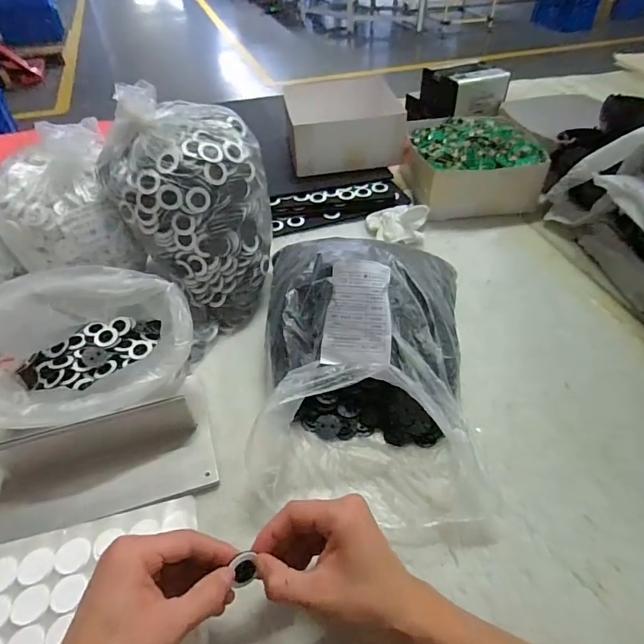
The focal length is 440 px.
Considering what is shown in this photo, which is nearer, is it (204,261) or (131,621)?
(131,621)

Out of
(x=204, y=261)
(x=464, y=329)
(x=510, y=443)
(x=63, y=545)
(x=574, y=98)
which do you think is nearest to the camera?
(x=63, y=545)

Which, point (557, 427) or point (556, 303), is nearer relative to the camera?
point (557, 427)

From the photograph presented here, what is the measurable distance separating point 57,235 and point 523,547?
58.2cm

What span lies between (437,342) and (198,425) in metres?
0.269

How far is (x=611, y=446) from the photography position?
471 millimetres

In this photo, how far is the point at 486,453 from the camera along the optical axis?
1.519 feet

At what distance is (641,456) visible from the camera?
46.7 centimetres

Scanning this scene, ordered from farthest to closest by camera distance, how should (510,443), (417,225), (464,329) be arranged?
(417,225) → (464,329) → (510,443)

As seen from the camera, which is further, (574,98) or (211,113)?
(574,98)

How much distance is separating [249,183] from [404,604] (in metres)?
0.443

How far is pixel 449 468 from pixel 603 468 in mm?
163

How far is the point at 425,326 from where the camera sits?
47.3 cm

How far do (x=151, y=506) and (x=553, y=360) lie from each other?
0.476 m

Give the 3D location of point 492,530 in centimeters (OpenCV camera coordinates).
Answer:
(15.6, 19.1, 40.3)

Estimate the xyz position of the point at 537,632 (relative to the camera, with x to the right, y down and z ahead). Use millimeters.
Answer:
(171, 247, 350)

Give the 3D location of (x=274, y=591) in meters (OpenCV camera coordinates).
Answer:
(-0.032, 0.181, 0.296)

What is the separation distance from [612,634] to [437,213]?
0.603m

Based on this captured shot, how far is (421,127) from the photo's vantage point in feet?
2.712

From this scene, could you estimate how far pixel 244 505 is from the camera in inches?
16.71

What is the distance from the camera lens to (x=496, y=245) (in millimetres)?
732

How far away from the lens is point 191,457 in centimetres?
44.2

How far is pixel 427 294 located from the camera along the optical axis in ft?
1.642
